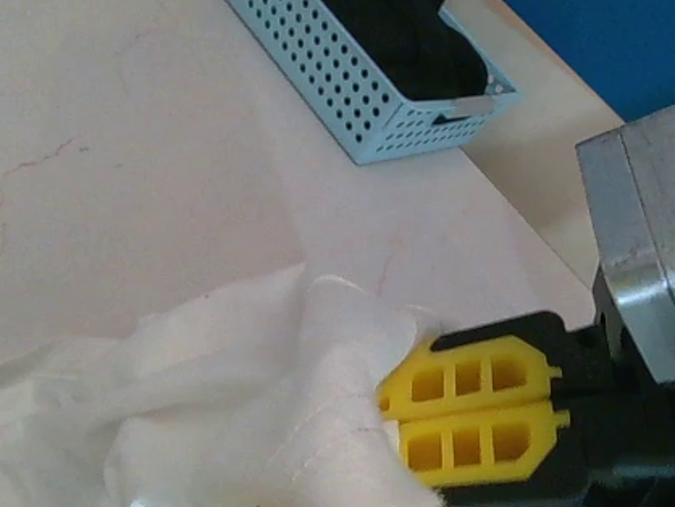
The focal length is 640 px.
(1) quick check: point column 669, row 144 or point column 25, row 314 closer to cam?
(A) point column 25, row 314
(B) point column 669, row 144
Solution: B
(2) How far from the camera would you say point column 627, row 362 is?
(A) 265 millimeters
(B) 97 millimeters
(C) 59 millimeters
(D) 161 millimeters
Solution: D
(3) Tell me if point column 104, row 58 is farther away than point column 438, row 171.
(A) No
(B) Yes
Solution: A
